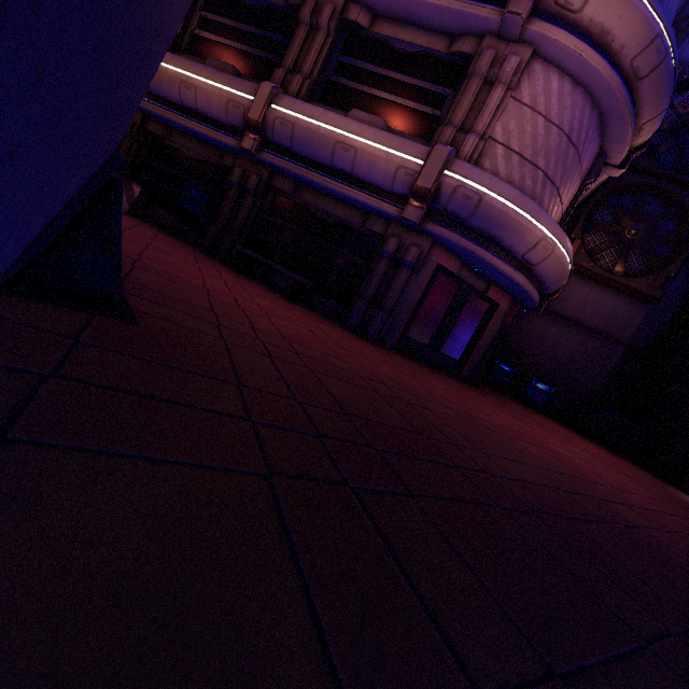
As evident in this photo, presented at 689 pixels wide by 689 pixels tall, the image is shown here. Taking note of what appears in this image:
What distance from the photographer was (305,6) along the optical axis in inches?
361

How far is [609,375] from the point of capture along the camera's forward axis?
48.4ft

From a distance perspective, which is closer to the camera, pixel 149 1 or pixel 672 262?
pixel 149 1

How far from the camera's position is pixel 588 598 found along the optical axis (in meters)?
1.80

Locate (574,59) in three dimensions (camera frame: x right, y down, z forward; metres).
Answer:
(5.11, -6.33, 7.66)

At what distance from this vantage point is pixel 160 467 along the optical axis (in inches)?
48.3

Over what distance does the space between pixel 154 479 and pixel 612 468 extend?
9.54 m

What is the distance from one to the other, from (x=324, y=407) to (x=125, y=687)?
1976 mm

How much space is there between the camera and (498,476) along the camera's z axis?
3070 mm

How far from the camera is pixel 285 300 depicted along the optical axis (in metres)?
8.20

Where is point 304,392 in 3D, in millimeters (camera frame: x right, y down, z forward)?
(-317, 376, 2703)

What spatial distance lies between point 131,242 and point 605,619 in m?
6.73

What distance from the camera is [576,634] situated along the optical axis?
1.46 metres

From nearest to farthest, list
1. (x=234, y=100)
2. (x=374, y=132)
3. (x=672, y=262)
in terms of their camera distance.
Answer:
1. (x=374, y=132)
2. (x=234, y=100)
3. (x=672, y=262)

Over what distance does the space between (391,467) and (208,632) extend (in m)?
1.49

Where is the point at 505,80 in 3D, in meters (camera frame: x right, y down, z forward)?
(3.72, -6.11, 7.96)

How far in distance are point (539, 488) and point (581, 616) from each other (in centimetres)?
191

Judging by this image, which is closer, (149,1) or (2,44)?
(2,44)

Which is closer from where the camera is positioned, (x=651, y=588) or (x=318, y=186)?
(x=651, y=588)

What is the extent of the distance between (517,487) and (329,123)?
868cm

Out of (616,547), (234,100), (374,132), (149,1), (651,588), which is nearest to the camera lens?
(149,1)

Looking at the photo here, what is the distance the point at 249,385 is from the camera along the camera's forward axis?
2.30 metres

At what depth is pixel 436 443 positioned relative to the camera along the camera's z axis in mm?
3123
